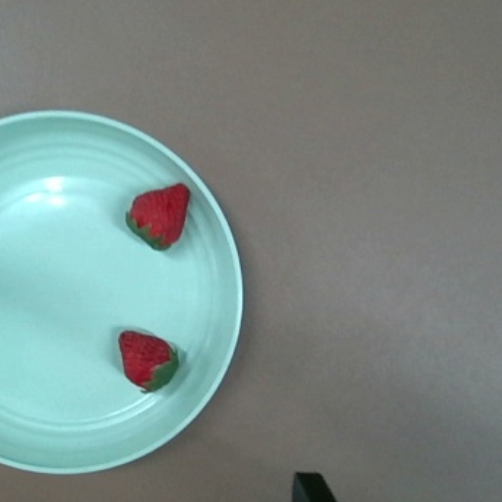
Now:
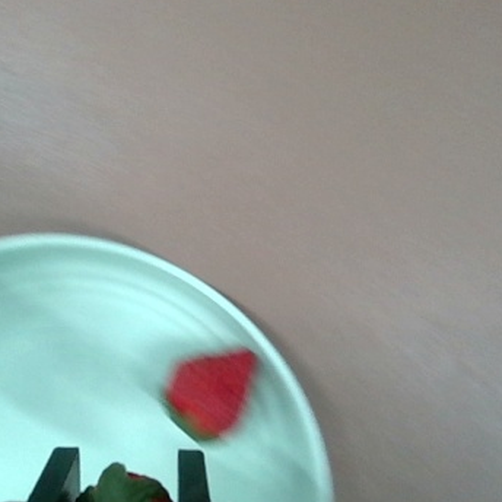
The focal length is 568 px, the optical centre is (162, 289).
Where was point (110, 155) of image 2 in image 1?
[75, 58]
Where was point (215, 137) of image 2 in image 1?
[149, 42]
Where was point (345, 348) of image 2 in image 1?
[246, 184]
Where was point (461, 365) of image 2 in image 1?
[323, 190]
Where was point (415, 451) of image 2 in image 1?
[297, 251]
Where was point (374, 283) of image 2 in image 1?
[263, 138]
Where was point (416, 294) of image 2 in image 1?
[291, 143]
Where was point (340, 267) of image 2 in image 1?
[240, 128]
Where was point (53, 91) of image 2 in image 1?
[30, 13]
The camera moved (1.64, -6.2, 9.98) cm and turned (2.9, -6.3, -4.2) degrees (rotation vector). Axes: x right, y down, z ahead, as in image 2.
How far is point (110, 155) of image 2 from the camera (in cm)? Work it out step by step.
Match in image 1: (75, 58)
Lens distortion: small
Corrected for the turn = (75, 58) rotated by (-2.9, 6.3, 4.2) degrees = (155, 89)
Parallax in y = 89 - 155 = -66 px
Pixels from centre = 89 - 289 = -200 px
Depth = (focal length * move down - pixels from centre * move ahead) / parallax = (568 * (-6.2) - (-200) * 9.98) / (-66) = (-3521.6 - (-1996)) / (-66) = -1525.6 / (-66) = 23.1 cm
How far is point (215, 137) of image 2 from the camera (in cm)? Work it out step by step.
Match in image 1: (149, 42)
Lens distortion: small
Corrected for the turn = (149, 42) rotated by (-2.9, 6.3, 4.2) degrees = (228, 76)
Parallax in y = 76 - 137 = -61 px
Pixels from centre = 76 - 289 = -213 px
Depth = (focal length * move down - pixels from centre * move ahead) / parallax = (568 * (-6.2) - (-213) * 9.98) / (-61) = (-3521.6 - (-2125.74)) / (-61) = -1395.86 / (-61) = 22.9 cm
